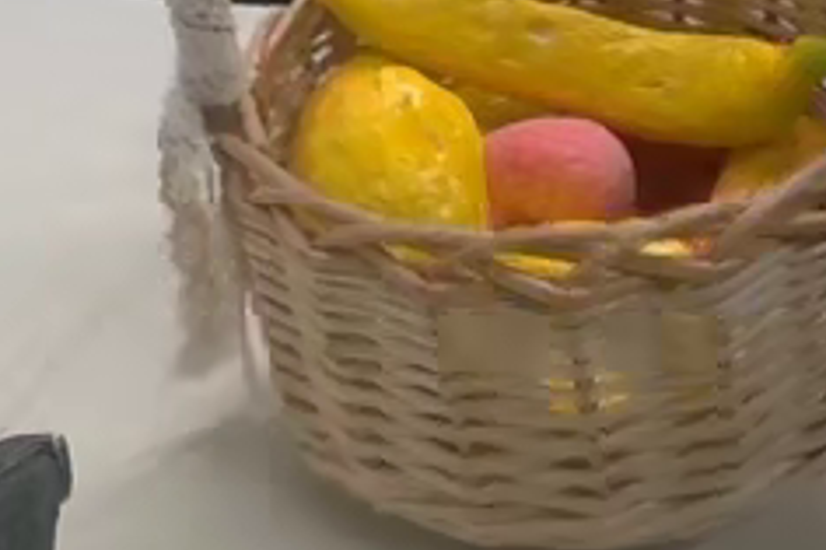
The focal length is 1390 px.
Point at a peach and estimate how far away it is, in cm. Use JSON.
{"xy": [558, 169], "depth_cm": 39.3}
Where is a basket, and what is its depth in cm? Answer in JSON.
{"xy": [579, 387], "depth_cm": 31.9}
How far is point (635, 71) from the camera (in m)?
0.402
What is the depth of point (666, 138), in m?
0.409
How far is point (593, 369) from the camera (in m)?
0.315
